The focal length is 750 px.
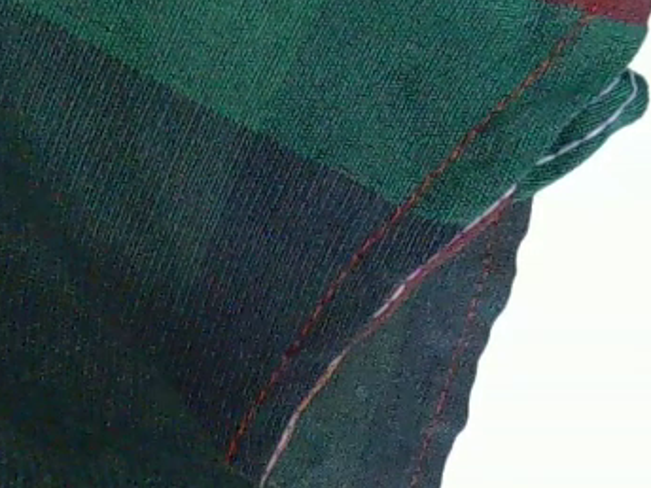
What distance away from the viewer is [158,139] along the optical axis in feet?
0.371

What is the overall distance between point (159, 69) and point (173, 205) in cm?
2.1

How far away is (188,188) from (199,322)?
0.022 m

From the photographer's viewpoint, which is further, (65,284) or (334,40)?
(334,40)

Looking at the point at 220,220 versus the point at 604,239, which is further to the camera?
the point at 604,239

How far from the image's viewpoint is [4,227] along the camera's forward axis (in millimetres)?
93

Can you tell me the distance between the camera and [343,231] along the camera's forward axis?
12.8cm

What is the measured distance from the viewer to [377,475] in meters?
0.159

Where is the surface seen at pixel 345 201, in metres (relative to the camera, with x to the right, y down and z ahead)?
(0.003, -0.007, 0.127)

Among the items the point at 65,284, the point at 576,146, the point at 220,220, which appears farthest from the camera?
the point at 576,146

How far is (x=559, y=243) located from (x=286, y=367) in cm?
7.4

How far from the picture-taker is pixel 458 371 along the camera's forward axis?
164 mm

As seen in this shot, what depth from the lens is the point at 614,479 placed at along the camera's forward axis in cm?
20.4

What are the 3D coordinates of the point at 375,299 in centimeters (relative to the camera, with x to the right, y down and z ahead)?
(0.9, 1.0, 13.3)

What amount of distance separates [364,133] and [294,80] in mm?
15

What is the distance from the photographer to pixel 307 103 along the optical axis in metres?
0.122

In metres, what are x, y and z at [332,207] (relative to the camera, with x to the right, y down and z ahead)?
(0.001, -0.006, 0.126)

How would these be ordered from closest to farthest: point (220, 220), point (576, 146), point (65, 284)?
point (65, 284) → point (220, 220) → point (576, 146)

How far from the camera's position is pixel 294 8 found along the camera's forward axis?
0.118 m

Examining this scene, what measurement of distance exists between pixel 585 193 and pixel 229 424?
94 mm

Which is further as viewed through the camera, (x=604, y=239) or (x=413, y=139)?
(x=604, y=239)

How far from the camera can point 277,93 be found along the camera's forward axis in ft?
0.394
